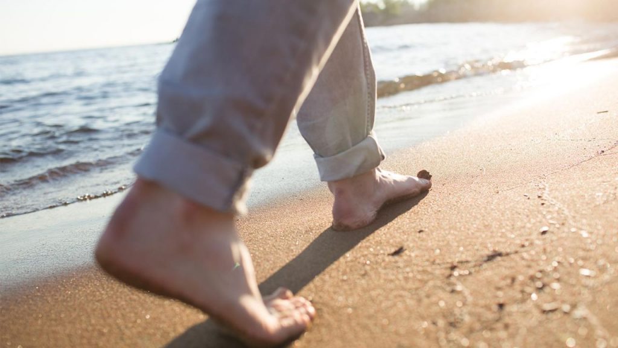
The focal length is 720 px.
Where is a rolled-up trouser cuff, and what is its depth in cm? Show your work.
Location: (195, 173)
Edges: (145, 151), (246, 194)
Apparent size = sqrt((246 - 145)^2 + (194 - 151)^2) = 110 px
Physical size: about 17.0 cm
Distance from the camera = focal length * physical size / apparent size = 720 * 17.0 / 110 = 111.3 cm
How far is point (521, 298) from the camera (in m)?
1.181
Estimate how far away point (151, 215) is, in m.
1.150
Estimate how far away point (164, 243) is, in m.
1.162
